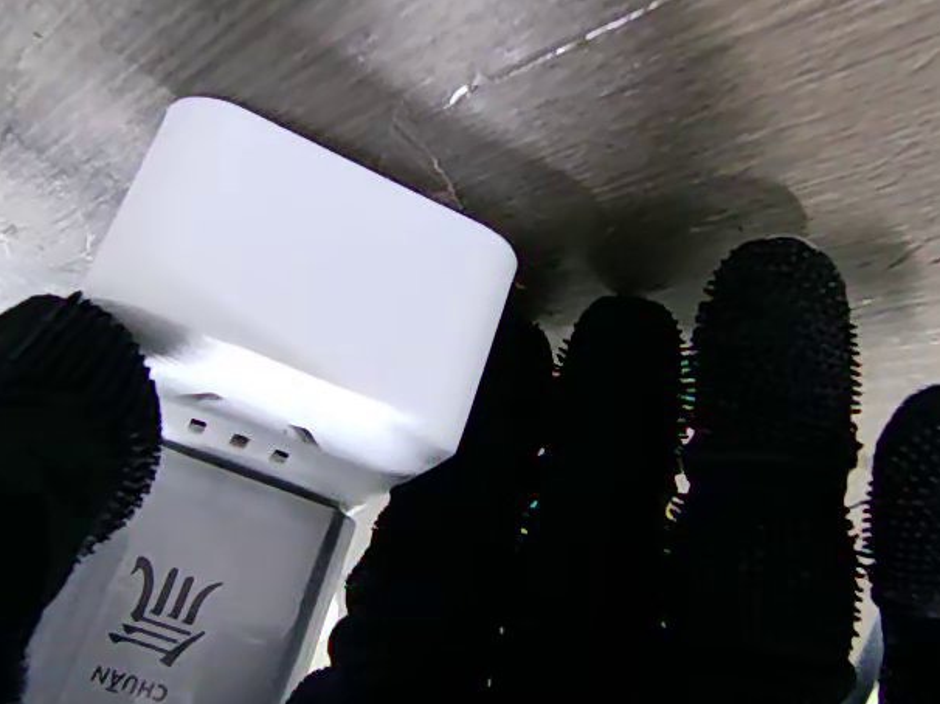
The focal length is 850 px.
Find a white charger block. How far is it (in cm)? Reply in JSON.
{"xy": [301, 286], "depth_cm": 8.9}
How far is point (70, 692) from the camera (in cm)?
9.9
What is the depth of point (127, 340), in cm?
8.0
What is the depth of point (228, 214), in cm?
8.7
